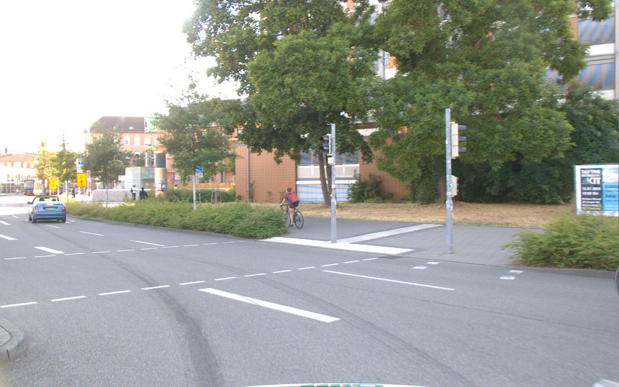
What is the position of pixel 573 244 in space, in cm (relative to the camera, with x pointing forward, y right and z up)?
(1040, 516, -103)

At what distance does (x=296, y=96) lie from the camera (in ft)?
69.5

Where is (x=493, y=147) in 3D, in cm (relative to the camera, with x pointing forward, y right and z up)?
(2167, 744, 171)

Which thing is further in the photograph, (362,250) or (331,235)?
(331,235)

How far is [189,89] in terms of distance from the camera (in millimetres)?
21662

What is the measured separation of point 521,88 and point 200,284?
16.7 meters

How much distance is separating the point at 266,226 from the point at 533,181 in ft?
50.2

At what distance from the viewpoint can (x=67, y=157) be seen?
132ft

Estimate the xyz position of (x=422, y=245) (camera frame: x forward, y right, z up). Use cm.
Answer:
(1448, 301, -146)

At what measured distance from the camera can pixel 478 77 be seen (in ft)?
72.1

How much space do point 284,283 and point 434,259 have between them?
187 inches

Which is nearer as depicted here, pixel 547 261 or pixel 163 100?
pixel 547 261

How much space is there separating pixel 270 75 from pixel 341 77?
3.01 meters

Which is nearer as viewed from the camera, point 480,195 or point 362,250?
point 362,250

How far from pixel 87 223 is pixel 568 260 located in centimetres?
2487

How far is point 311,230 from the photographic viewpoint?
19590 millimetres

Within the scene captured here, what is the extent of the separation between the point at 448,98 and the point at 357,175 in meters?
17.9

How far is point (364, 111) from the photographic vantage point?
71.9ft

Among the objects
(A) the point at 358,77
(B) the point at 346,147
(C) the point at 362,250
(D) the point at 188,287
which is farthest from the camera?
(B) the point at 346,147

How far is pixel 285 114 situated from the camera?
2159 centimetres

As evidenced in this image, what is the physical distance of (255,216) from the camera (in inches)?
714

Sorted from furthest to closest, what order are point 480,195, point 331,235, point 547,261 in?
point 480,195 → point 331,235 → point 547,261

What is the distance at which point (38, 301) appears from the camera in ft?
25.1
